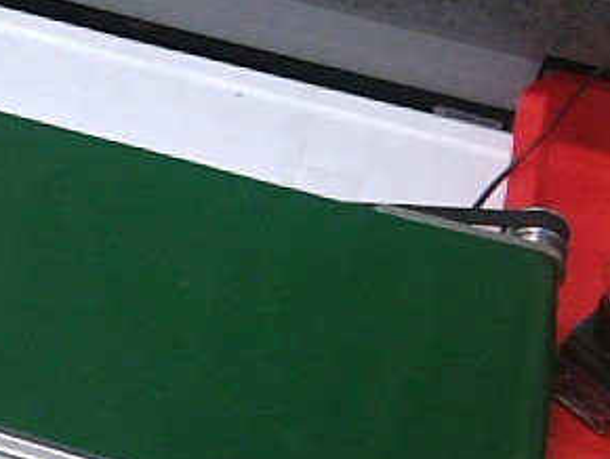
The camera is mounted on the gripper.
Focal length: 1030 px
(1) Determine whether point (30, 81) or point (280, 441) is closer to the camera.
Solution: Point (280, 441)
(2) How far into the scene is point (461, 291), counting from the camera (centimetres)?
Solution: 40.3 centimetres
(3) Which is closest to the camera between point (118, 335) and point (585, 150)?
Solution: Point (118, 335)
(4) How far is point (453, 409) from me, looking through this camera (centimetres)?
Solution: 36.3 centimetres
